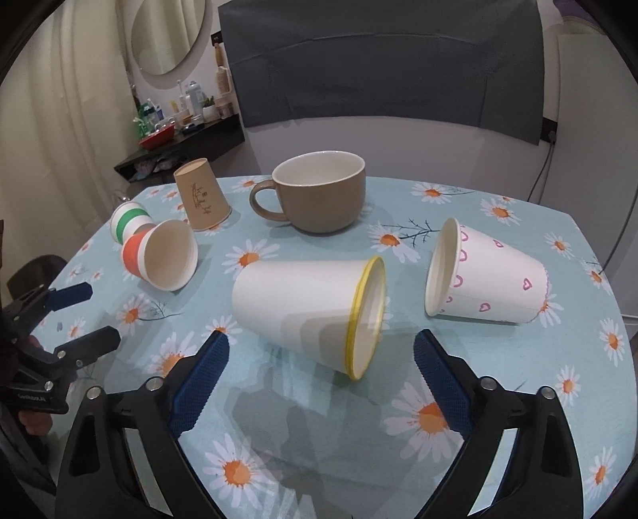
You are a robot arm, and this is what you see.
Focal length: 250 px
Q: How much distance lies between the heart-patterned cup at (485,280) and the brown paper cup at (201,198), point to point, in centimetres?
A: It comes to 31.7 centimetres.
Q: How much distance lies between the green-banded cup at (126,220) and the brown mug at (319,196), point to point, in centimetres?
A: It comes to 27.3 centimetres.
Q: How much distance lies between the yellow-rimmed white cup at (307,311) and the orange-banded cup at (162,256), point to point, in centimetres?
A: It comes to 17.8 centimetres.
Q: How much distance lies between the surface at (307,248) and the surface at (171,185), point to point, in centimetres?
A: It comes to 46.5 centimetres.
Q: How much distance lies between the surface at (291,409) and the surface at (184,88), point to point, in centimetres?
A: It comes to 126.0 centimetres.
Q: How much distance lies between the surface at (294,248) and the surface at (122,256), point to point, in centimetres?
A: It comes to 21.2 centimetres.
